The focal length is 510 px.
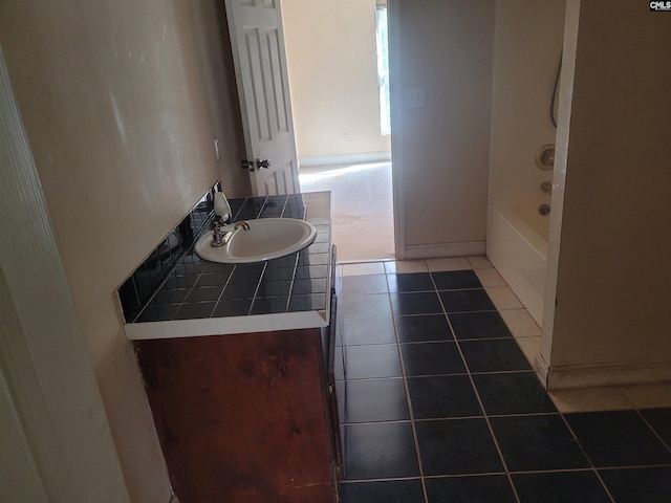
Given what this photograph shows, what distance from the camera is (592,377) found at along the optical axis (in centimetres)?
218

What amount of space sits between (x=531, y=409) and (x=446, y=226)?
1.68 meters

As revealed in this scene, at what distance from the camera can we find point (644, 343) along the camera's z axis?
213 centimetres

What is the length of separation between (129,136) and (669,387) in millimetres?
2290

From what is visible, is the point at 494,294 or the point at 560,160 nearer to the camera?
the point at 560,160

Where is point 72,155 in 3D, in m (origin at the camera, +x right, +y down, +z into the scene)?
(-0.61, -0.22, 1.19)

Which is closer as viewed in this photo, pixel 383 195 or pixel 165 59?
pixel 165 59

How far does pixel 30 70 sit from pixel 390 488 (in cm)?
159

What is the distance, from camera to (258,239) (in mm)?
2084

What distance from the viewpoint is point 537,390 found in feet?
7.20

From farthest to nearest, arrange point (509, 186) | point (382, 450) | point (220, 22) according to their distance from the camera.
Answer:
point (509, 186)
point (220, 22)
point (382, 450)

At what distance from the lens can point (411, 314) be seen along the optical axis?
9.38ft

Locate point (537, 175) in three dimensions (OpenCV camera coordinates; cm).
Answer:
(127, -48, 323)

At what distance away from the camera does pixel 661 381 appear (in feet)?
7.16

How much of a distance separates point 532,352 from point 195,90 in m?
1.93

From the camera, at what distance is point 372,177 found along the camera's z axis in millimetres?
6254

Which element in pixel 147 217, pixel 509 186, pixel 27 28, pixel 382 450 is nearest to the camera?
pixel 27 28

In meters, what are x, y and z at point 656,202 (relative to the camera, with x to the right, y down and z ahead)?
(1.21, -0.18, 1.93)

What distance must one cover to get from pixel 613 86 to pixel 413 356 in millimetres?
1409

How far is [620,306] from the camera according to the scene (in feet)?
6.81

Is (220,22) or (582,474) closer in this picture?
(582,474)

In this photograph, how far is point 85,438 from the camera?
715mm

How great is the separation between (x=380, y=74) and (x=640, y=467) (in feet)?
19.8
